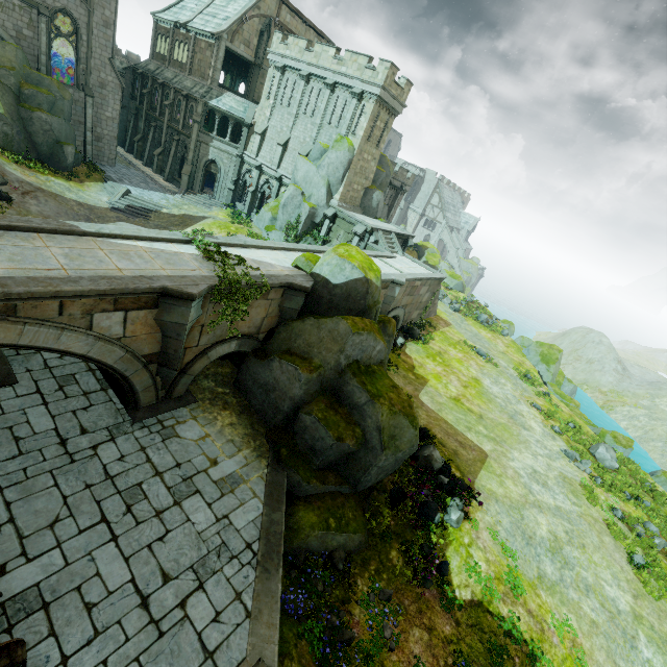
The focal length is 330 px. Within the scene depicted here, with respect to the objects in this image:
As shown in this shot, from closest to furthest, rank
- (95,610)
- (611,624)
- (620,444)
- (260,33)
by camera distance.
(95,610) < (611,624) < (620,444) < (260,33)

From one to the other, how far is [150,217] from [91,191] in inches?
217

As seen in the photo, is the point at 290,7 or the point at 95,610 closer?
the point at 95,610

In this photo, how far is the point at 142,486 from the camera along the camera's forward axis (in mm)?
9609

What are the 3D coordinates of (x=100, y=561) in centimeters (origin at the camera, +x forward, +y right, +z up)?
(785, -548, -536)

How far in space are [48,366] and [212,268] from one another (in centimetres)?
663

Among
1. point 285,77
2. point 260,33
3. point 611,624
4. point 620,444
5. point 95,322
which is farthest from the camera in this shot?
point 260,33

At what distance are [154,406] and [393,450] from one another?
8.68m

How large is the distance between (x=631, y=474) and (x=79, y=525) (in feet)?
95.6

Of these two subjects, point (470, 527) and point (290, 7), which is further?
point (290, 7)

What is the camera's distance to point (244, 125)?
111ft

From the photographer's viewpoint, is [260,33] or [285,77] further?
[260,33]

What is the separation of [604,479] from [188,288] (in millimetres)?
24395

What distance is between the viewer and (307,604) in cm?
970

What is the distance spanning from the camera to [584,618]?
40.3 feet

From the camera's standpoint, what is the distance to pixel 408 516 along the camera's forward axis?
12445 millimetres

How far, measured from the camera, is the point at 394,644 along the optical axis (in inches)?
376

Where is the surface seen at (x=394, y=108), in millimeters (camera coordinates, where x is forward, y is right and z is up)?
(28078, 5133, 18909)

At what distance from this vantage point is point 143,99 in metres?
39.1

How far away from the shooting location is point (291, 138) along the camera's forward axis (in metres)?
31.6

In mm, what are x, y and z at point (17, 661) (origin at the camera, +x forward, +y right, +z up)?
(5324, -5050, -5233)

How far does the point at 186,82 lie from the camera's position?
34.7 metres

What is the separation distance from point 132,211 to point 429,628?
33.7 meters
